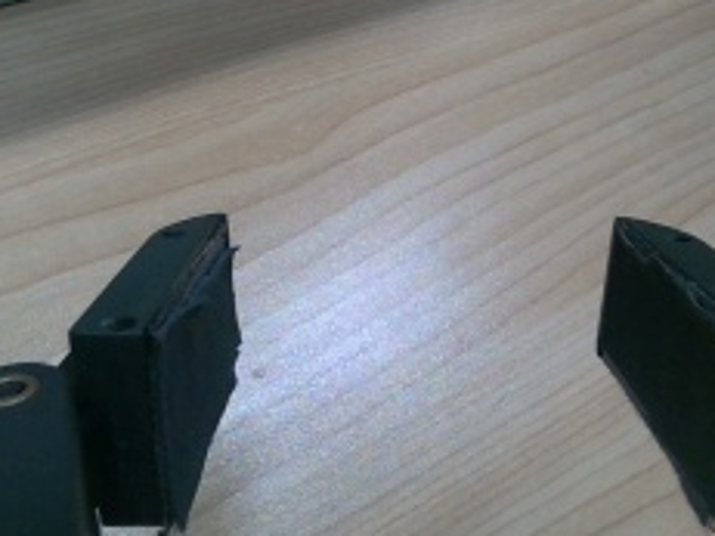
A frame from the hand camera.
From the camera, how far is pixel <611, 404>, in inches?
It's roughly 6.2 in from the lens.

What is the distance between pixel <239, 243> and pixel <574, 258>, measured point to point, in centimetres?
approx 8.7 cm

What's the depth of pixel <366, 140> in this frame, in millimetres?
183 mm.

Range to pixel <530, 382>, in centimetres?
Around 15.6 cm.

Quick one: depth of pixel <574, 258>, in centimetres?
17.6 cm from the camera.

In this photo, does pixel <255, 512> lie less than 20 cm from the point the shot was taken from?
Yes.

